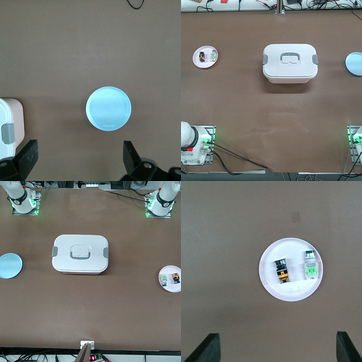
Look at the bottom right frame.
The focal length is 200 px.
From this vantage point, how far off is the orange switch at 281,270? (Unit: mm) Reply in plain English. The depth of the orange switch at 281,270 is 555 millimetres.
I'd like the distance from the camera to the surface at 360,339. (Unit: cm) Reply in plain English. The camera sees the surface at 360,339 at a depth of 58 centimetres.
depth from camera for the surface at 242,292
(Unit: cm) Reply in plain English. The distance between the lens and the surface at 242,292 is 61 centimetres.
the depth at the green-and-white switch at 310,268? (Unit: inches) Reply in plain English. In this image, the depth of the green-and-white switch at 310,268 is roughly 22 inches.
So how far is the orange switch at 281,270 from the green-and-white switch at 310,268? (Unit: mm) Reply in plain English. The actual distance between the orange switch at 281,270 and the green-and-white switch at 310,268 is close to 83 millimetres.
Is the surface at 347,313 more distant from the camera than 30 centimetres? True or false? true
